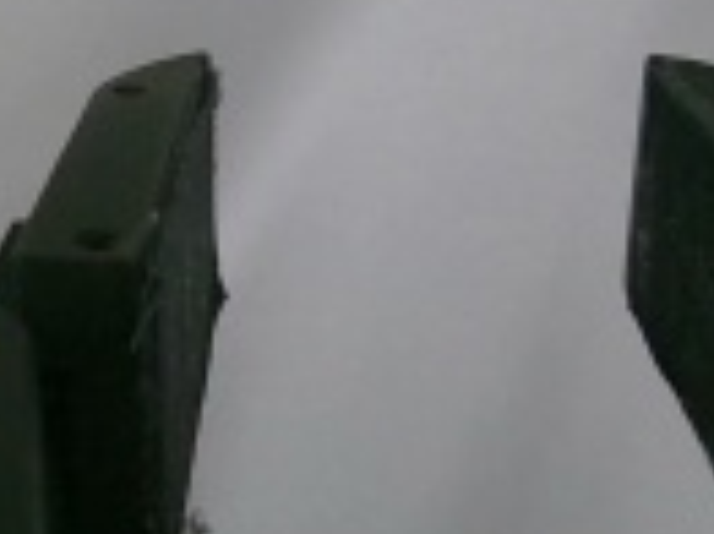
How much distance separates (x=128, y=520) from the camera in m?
0.080

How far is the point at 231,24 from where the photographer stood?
17.5 centimetres

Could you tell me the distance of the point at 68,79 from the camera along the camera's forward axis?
0.537 feet

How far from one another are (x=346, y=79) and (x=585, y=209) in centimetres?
4.3

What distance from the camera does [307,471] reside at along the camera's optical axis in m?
0.160

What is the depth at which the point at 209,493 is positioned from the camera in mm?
155

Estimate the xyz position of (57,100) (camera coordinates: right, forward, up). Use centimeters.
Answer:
(-4.2, 16.2, 2.3)

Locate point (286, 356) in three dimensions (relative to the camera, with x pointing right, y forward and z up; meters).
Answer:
(-0.010, 0.163, -0.012)

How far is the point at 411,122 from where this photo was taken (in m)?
0.180

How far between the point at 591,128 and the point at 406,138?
0.106ft

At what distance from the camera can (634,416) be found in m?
0.179

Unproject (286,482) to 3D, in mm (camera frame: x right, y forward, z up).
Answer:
(-9, 159, -28)

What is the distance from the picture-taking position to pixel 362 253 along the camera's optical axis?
0.562ft

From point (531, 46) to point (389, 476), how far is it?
7.3 cm

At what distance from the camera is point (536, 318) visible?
0.178 metres
